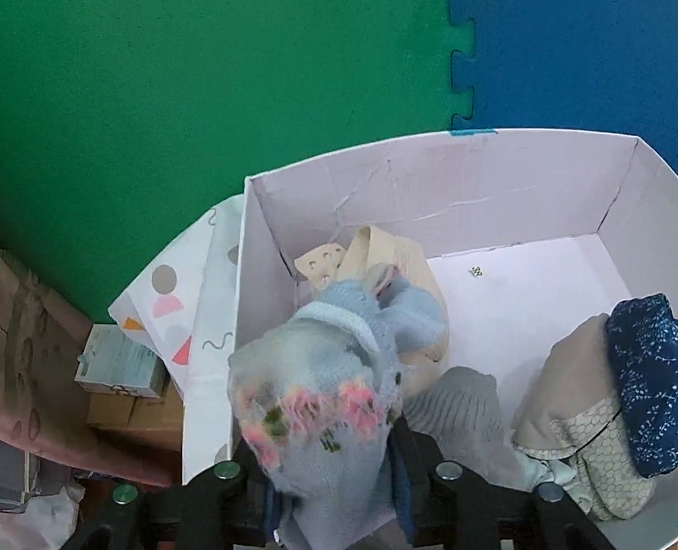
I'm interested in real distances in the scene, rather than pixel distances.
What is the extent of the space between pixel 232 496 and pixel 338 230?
19.6 cm

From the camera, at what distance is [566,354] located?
0.152 meters

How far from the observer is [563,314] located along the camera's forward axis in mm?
229

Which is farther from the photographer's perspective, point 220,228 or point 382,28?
point 220,228

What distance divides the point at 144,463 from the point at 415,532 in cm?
68.3

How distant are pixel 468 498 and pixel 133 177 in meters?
0.439

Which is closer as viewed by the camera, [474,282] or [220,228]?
[474,282]

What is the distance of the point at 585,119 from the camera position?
31.2cm

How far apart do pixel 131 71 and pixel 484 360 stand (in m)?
0.412

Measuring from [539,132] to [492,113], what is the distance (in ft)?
0.549

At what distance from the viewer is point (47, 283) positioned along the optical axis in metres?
0.433

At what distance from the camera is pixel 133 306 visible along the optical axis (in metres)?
0.352

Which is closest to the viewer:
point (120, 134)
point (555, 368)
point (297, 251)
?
point (555, 368)

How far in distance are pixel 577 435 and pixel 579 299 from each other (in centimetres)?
14.5

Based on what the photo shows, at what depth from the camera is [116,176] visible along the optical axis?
0.347 meters

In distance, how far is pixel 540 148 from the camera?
198 mm

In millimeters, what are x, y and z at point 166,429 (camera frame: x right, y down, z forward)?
(-279, 243, 463)

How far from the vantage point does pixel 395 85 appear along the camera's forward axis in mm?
307

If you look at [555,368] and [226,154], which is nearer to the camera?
[555,368]

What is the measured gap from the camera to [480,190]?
22.8cm

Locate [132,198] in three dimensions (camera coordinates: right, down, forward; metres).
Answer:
(-0.262, -0.105, 0.375)

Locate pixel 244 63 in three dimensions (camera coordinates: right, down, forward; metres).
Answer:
(-0.088, -0.206, 0.277)

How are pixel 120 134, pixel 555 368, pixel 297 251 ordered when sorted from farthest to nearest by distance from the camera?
pixel 120 134 → pixel 297 251 → pixel 555 368
